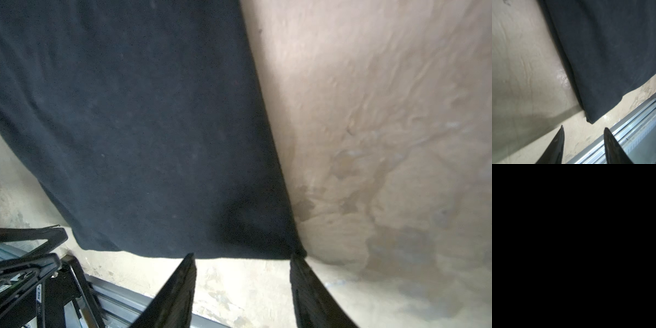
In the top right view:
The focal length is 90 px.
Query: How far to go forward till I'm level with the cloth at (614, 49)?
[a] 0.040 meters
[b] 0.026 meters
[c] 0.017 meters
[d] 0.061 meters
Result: [a]
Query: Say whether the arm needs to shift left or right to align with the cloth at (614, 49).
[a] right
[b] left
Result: [a]
